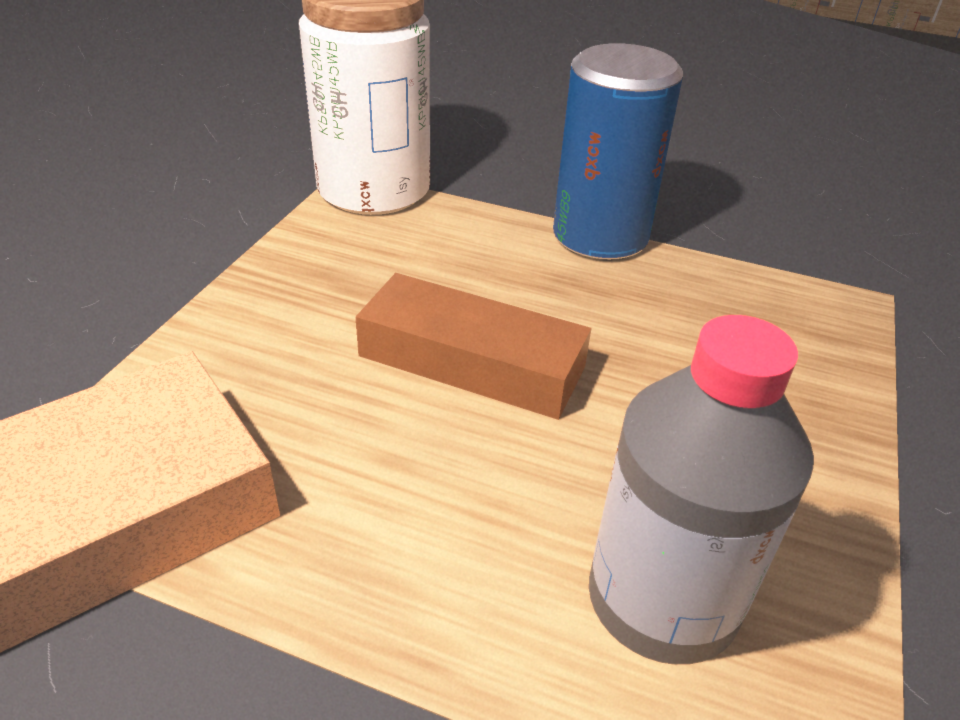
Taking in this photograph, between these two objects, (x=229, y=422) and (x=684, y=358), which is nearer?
(x=229, y=422)

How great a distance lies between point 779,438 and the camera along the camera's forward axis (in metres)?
0.252

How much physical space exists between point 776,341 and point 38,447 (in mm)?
296

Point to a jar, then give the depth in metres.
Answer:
(368, 101), 0.501 metres

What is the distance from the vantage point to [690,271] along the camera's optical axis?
1.714 feet

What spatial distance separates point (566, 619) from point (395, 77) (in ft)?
1.123

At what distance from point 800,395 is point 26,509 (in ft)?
1.234

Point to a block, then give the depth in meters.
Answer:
[474,343], 0.414 meters

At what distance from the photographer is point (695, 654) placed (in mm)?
309

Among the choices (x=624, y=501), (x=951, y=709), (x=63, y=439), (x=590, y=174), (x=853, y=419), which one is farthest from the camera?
(x=590, y=174)

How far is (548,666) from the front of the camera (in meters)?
0.310

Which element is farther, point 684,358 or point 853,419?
point 684,358

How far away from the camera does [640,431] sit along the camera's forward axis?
0.268 meters

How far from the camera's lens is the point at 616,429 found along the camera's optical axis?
410 millimetres

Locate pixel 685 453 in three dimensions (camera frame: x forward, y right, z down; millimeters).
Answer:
(254, 66, 30)

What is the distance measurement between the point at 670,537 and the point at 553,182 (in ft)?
1.294

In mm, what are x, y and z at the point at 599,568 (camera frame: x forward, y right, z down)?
(316, 48, 83)

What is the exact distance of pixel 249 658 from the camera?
1.015ft

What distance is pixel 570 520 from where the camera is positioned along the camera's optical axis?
364mm
